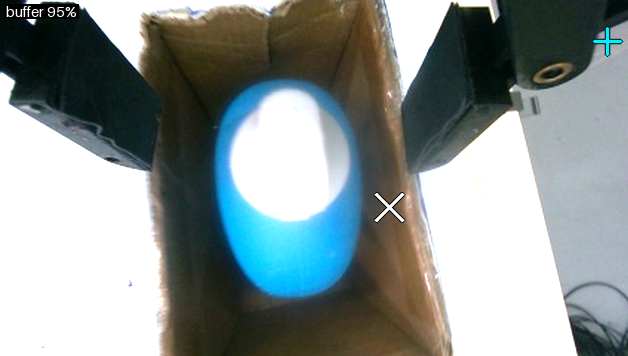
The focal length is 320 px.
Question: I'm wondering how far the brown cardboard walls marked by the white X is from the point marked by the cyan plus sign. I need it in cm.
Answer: 147.3 cm

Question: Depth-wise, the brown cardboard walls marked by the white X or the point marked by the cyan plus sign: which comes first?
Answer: The brown cardboard walls marked by the white X

